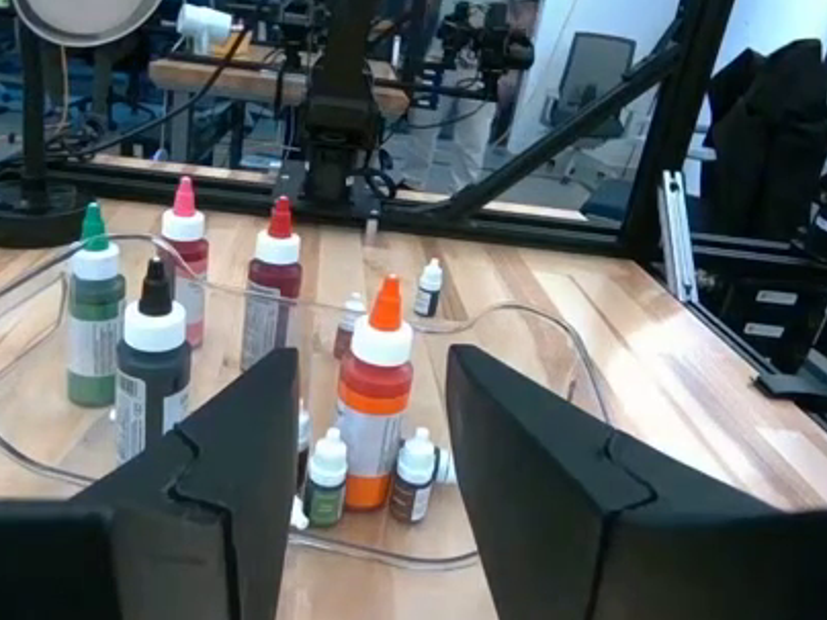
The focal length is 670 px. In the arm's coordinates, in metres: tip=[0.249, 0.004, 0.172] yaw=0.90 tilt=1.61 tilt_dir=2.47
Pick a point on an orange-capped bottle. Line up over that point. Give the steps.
Orange-capped bottle: at (375, 387)
Where the gripper would land: below the picture
Gap right in the picture ≈ 0.028 m
Gap up in the picture ≈ 0.182 m
Picture right, in the arm's axes = (cos(yaw), sin(yaw)) = (cos(0.90), sin(0.90)) = (0.622, 0.783)
Picture up, in the arm's axes = (-sin(yaw), cos(yaw)) = (-0.783, 0.622)
Move = gap right × picture right + gap up × picture up = 0.028 × (0.622, 0.783) + 0.182 × (-0.783, 0.622) = (-0.125, 0.135) m
New position = tip + move = (0.249, 0.004) + (-0.125, 0.135) = (0.124, 0.139) m
Length of the move = √((-0.125)² + 0.135²) = 0.184 m
Lined up already (within 0.02 m)? 0.184 ≥ 0.02, so no
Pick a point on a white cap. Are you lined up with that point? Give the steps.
White cap: at (328, 461)
Where the gripper would land: below the picture
Gap right in the picture ≈ 0.010 m
Gap up in the picture ≈ 0.174 m
Picture right, in the arm's axes = (cos(yaw), sin(yaw)) = (cos(0.90), sin(0.90)) = (0.622, 0.783)
Picture up, in the arm's axes = (-sin(yaw), cos(yaw)) = (-0.783, 0.622)
Move = gap right × picture right + gap up × picture up = 0.010 × (0.622, 0.783) + 0.174 × (-0.783, 0.622) = (-0.130, 0.116) m
New position = tip + move = (0.249, 0.004) + (-0.130, 0.116) = (0.119, 0.120) m
Length of the move = √((-0.130)² + 0.116²) = 0.174 m
Lined up (within 0.02 m)? 0.174 ≥ 0.02, so no
